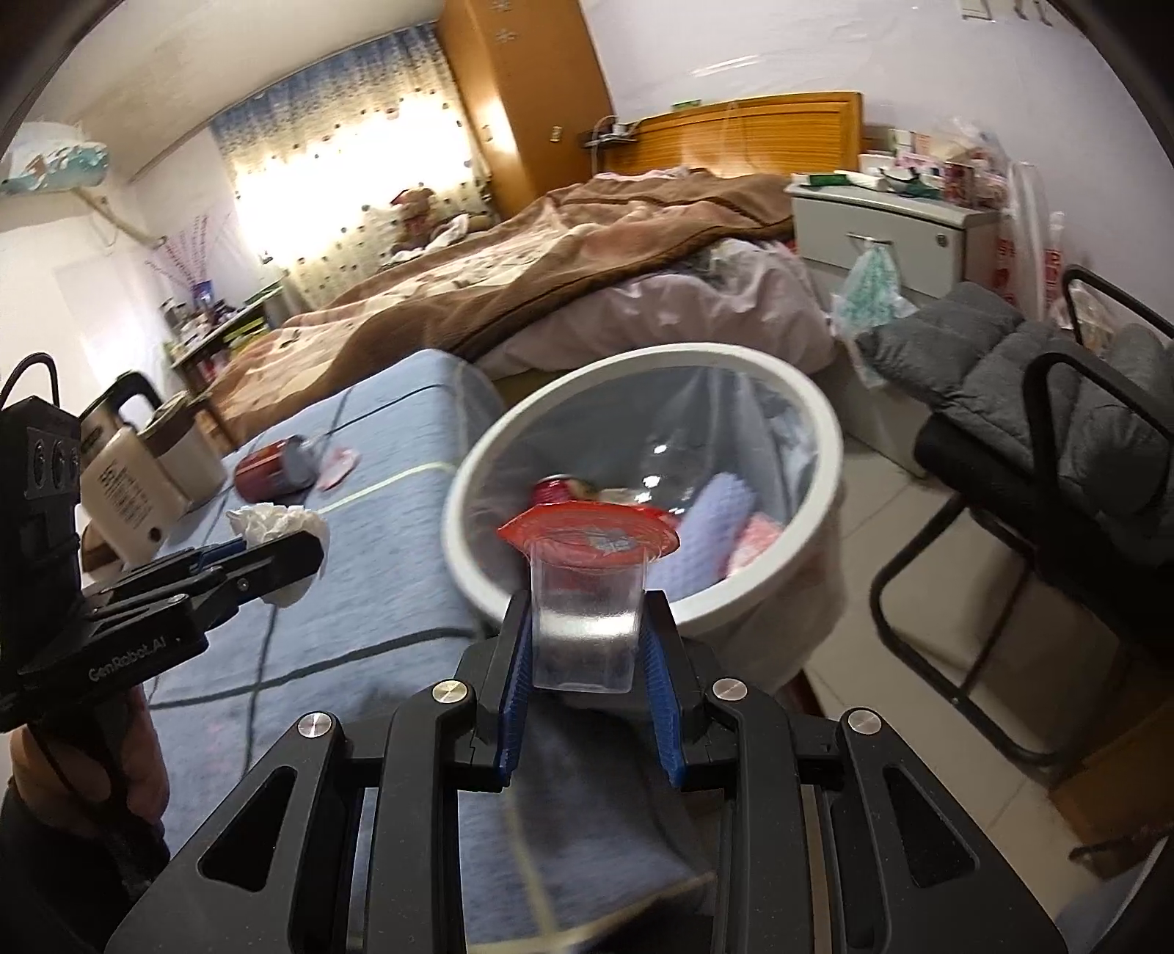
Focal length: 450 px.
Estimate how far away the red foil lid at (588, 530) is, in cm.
11.4
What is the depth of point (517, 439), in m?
0.338
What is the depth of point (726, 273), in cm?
77.5
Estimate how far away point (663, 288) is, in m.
0.744
